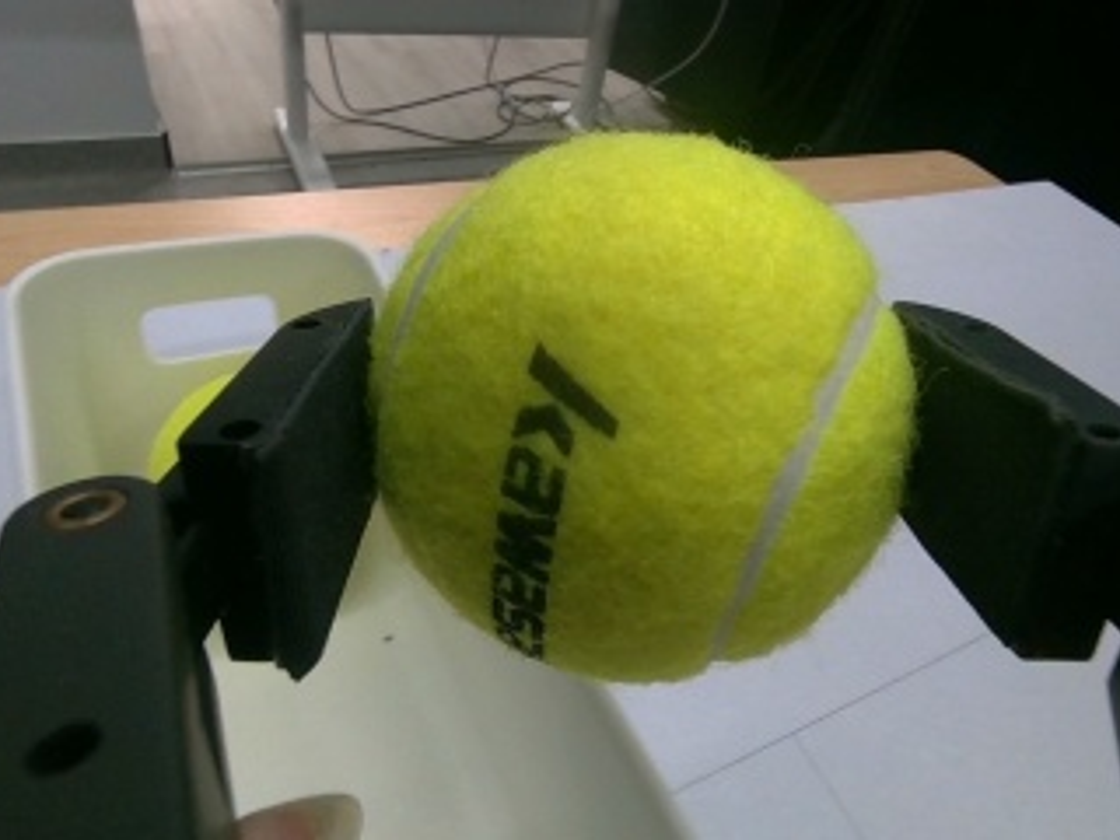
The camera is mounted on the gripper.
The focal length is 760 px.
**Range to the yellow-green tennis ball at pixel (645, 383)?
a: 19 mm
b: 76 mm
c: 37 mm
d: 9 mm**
b: 76 mm

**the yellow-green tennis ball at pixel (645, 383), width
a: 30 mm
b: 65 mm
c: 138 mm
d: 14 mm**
b: 65 mm

